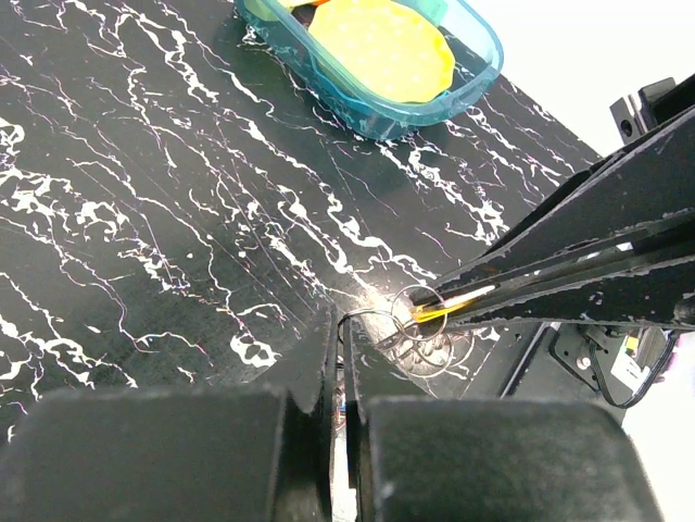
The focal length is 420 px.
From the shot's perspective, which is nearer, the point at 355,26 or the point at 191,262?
the point at 191,262

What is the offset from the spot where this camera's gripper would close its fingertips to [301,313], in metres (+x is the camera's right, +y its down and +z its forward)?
(-0.044, 0.028, 0.263)

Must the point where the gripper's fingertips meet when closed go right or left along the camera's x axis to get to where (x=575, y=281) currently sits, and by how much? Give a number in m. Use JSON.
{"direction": "right", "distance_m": 0.058}

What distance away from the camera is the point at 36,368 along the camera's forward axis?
33.4cm

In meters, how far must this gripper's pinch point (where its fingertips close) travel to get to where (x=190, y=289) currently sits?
0.283

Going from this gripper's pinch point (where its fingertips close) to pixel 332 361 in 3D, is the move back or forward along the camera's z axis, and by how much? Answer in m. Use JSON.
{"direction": "back", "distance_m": 0.054}

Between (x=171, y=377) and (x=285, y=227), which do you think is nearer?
(x=171, y=377)

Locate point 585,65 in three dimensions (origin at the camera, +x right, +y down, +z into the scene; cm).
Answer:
(34.8, -29.2, 61.5)

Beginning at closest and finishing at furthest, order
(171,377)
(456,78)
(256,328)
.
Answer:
(171,377), (256,328), (456,78)

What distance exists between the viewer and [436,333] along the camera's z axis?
13.6cm

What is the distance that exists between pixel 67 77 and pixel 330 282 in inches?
14.02

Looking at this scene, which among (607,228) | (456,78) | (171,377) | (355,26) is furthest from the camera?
(456,78)

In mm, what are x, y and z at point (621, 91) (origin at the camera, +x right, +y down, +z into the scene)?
(396, -251, 608)

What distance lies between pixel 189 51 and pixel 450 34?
0.358 metres

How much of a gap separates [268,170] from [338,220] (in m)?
0.095

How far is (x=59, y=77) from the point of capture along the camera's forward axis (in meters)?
0.445

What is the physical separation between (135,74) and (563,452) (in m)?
0.559

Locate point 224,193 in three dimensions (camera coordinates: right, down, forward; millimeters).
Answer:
(-130, -75, 442)

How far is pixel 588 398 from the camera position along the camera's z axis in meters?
0.458

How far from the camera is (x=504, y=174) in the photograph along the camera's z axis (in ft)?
1.856

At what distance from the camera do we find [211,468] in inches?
1.22

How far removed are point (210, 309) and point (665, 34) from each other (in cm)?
65.1

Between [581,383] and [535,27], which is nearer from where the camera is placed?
[581,383]

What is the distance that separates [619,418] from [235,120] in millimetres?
538

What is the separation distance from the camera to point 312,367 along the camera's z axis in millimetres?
92

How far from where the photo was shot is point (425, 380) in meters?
0.419

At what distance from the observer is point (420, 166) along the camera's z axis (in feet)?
1.740
